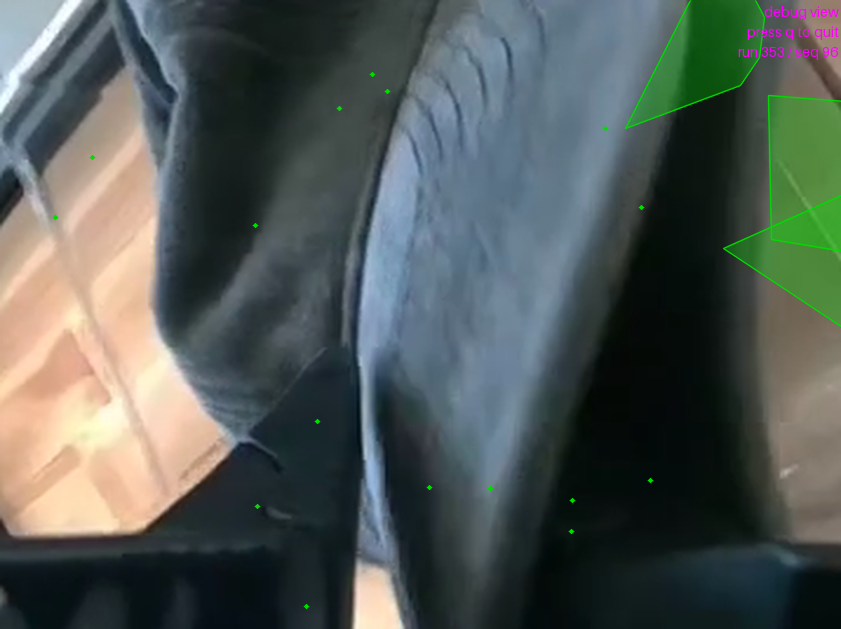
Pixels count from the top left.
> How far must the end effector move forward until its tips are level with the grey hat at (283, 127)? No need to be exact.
around 9 centimeters
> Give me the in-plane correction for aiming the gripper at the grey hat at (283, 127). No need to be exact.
left 2 centimeters / up 2 centimeters
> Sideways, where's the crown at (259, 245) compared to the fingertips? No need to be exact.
left 3 centimeters
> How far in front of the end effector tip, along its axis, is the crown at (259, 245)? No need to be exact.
around 7 centimeters
